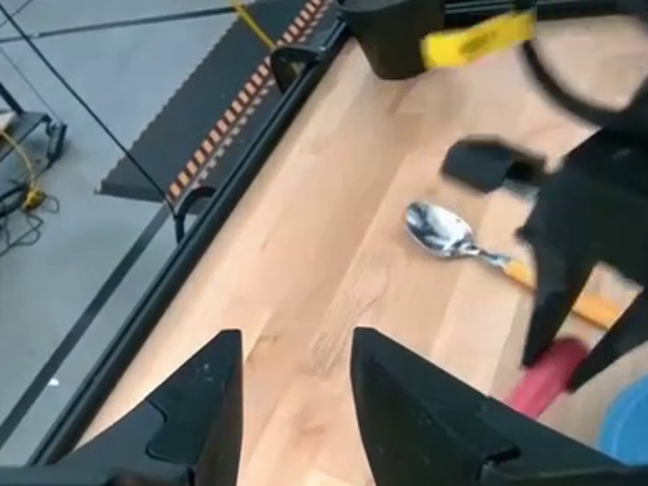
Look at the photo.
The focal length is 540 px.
Q1. Estimate the real-world distance between point column 95, row 244 and the spoon at column 456, row 238. A rough figure will do. Reply in plain English.
A1. They're about 1946 mm apart.

Q2. Estimate the real-world distance between point column 75, row 417 and point column 130, row 327. A rough figure will do. Reply in plain English.
A2. They're about 95 mm apart.

Q3. Estimate the real-world distance between point column 511, row 120 and point column 73, row 302. A rough figure will do. Reply in plain English.
A3. They're about 1779 mm apart.

Q4. Estimate the real-world distance between point column 78, row 257 and point column 45, row 392. A rough figure will do. Reply in plain English.
A4. They're about 606 mm apart.

Q5. What is the distance between the camera and point column 78, row 257? A rough figure will do. Reply in plain English.
A5. I'd estimate 2066 mm.

Q6. From the camera's point of view, how much farther is point column 45, row 392 than point column 75, row 417? A rough figure will do. Reply in plain English.
A6. About 1209 mm further away.

